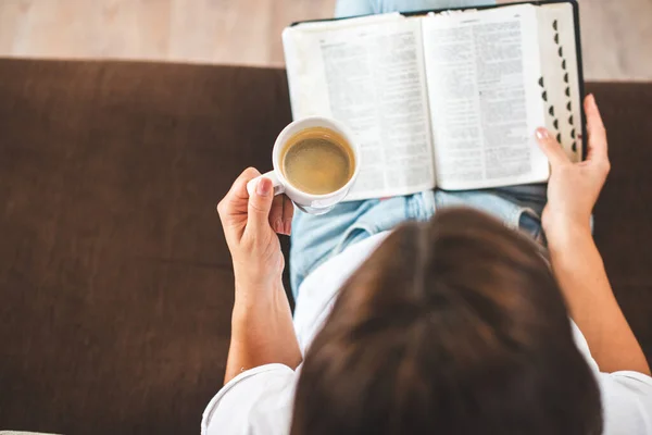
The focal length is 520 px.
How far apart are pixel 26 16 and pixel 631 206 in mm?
1435

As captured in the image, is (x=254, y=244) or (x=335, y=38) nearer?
(x=254, y=244)

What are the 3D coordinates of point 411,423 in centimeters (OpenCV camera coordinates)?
(6, 14, 35)

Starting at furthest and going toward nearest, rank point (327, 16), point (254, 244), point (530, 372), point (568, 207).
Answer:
point (327, 16), point (568, 207), point (254, 244), point (530, 372)

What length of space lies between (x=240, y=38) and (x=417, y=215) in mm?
752

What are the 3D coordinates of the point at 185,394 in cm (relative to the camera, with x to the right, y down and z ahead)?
(-22, 27, 80)

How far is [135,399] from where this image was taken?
800mm

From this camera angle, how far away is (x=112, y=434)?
2.59 ft

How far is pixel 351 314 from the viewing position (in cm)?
38

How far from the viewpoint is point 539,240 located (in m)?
0.80

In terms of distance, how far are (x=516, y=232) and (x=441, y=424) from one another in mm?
179

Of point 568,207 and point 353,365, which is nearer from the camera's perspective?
point 353,365

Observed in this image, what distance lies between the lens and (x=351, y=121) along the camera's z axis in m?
0.83

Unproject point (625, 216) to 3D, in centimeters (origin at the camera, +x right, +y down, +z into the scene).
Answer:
(50, 0, 87)

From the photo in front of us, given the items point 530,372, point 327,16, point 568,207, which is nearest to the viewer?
point 530,372

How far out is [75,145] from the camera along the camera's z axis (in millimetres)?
889

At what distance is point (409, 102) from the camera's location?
0.82m

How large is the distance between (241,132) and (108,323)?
383mm

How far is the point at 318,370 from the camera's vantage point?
0.38m

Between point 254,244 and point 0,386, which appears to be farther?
point 0,386

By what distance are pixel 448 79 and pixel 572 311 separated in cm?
39

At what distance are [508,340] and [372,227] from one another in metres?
0.44

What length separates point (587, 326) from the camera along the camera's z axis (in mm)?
708
